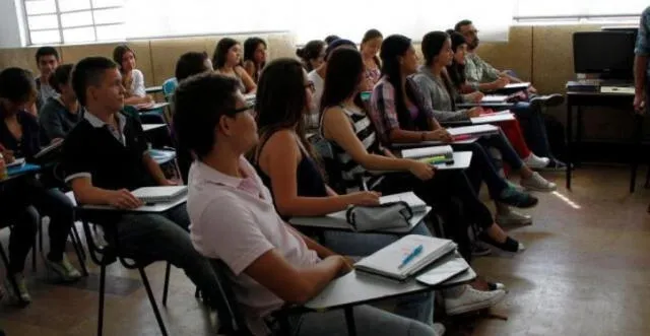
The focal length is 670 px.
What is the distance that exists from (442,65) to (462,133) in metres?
0.82

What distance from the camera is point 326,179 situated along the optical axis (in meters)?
2.86

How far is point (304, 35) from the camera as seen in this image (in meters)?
6.81

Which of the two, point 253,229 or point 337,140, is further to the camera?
point 337,140

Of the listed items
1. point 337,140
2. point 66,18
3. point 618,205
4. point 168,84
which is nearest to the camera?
point 337,140

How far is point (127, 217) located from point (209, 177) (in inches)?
44.5

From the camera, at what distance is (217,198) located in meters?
1.54

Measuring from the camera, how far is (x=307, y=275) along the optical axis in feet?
5.25

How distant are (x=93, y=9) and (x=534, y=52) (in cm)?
513

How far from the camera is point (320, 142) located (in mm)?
3049

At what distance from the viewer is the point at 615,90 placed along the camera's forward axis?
4750 millimetres

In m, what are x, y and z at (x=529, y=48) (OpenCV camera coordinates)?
(1.81, -1.06, 5.89)

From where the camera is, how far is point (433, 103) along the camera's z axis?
4.23 metres

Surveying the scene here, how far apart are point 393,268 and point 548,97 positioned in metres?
3.97

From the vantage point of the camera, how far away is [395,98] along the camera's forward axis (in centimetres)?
369

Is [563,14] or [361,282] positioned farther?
[563,14]

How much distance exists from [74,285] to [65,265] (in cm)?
14

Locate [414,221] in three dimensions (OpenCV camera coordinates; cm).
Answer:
(29, 17, 216)

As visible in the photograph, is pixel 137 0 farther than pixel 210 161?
Yes

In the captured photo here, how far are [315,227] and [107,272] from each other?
76.3 inches

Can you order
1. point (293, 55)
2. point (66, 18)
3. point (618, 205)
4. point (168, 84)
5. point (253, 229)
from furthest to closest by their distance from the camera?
point (66, 18)
point (293, 55)
point (168, 84)
point (618, 205)
point (253, 229)

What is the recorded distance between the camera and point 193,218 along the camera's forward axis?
62.5 inches

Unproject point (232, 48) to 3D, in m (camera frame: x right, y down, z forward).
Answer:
(-0.80, -1.03, 5.74)
